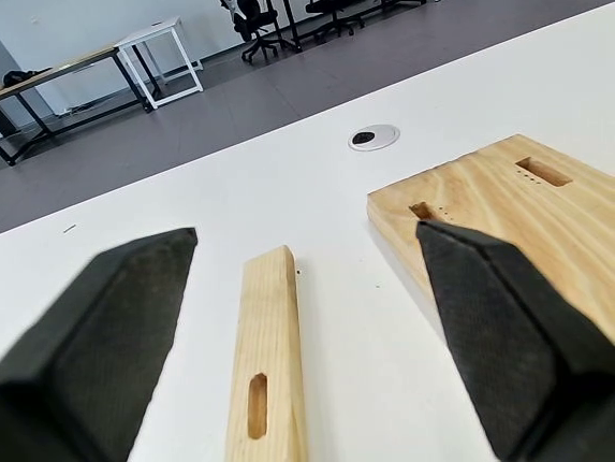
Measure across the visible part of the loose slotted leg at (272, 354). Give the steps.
Actual span ≈ 4.0 cm
Opposite edges: (234, 354), (301, 354)
Span in the image = 301 - 234 = 67 px
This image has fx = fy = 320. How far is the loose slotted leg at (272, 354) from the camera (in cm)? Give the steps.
Depth = focal length · actual span / span in the image = 320 · 4.0 / 67 = 19.1 cm
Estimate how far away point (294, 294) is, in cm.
23.5
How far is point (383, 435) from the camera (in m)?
0.16
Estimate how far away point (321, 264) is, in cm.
25.7
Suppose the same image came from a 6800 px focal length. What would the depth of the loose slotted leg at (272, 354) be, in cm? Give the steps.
Depth = focal length · actual span / span in the image = 6800 · 4.0 / 67 = 406.0 cm
